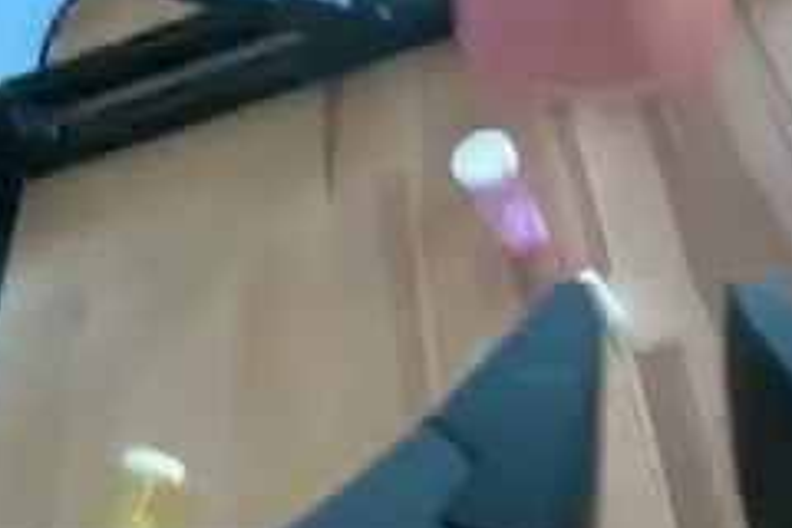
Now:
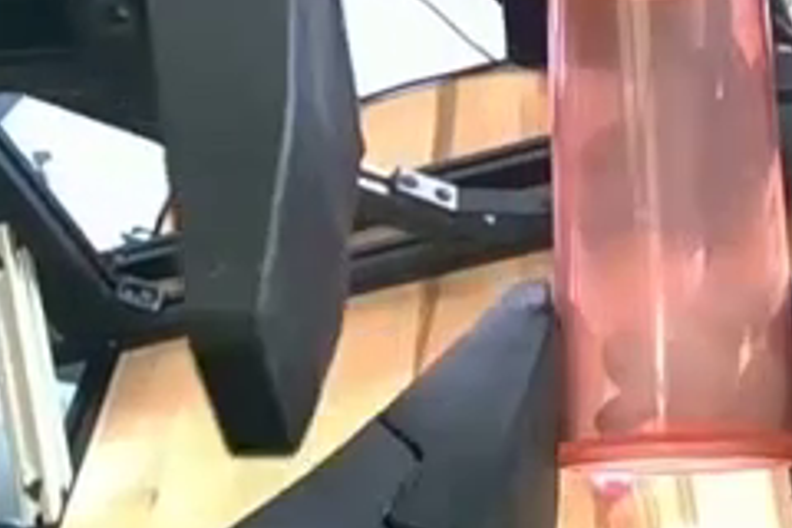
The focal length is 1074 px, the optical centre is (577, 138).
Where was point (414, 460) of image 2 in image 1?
on the gripper
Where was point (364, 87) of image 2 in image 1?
out of view
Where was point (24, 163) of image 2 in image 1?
out of view
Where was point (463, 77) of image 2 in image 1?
out of view
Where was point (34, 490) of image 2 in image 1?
out of view
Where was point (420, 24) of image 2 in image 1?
out of view
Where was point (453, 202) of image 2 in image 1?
out of view
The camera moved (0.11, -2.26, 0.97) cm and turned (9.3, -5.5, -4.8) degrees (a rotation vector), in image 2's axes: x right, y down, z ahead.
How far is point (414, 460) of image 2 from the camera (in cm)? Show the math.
In image 1: it moves with the camera, so can't triangulate
Depth: about 6.8 cm
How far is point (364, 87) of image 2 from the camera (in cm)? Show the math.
In image 1: out of view, so can't triangulate
Depth: about 75.8 cm
